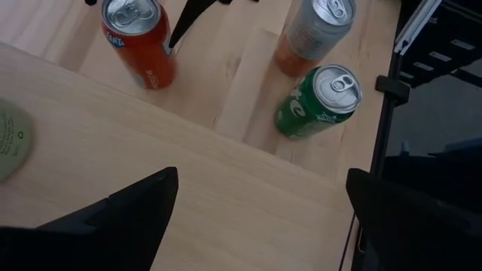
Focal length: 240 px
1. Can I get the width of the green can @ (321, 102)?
5.8 centimeters
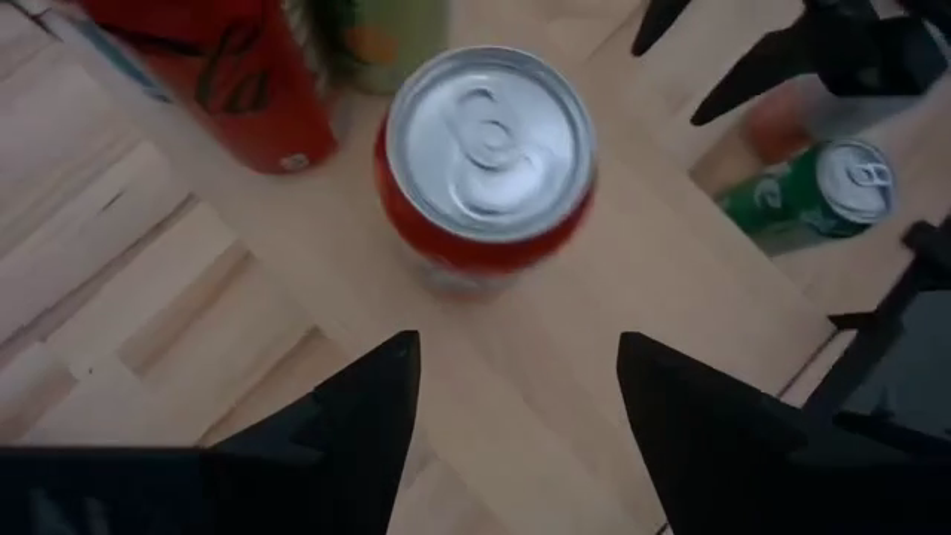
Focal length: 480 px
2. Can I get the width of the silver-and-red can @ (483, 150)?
6.1 centimeters
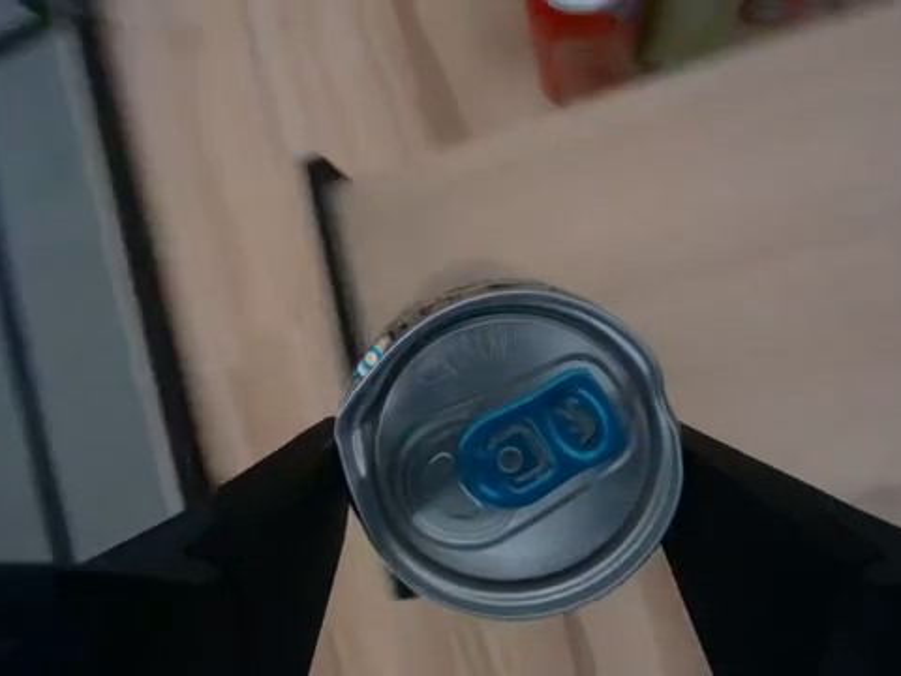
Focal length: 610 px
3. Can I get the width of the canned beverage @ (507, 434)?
4.7 centimeters
